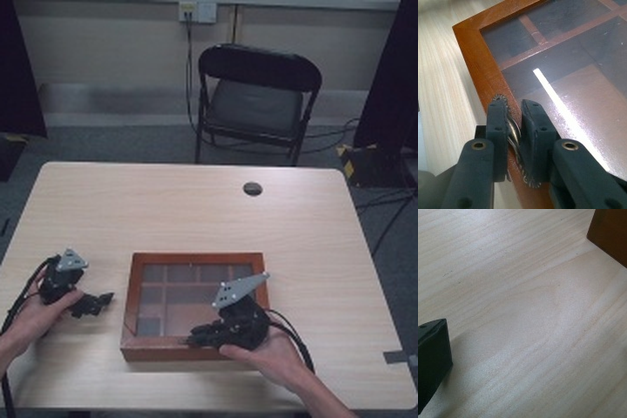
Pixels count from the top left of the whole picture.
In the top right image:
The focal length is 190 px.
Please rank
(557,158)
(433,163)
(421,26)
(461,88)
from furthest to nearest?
1. (421,26)
2. (461,88)
3. (433,163)
4. (557,158)

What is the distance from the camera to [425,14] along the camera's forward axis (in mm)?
306

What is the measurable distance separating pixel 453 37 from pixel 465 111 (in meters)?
0.13

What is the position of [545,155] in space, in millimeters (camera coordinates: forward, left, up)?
(82, -9, -21)

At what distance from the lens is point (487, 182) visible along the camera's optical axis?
0.05m

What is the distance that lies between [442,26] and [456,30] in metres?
0.13

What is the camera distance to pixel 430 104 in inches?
8.36

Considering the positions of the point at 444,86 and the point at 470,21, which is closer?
the point at 470,21

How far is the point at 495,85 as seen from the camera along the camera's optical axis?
141 mm

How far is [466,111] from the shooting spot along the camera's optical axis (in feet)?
0.66

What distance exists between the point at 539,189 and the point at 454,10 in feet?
1.00

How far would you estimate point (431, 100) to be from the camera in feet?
0.70

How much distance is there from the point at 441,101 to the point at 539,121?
0.16 meters

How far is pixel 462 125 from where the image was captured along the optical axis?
0.632 ft

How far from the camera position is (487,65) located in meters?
0.16

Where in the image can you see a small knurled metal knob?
[512,131]

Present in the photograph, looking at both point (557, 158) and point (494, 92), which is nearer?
point (557, 158)

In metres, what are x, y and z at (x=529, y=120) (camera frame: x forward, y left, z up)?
(0.087, -0.003, -0.007)
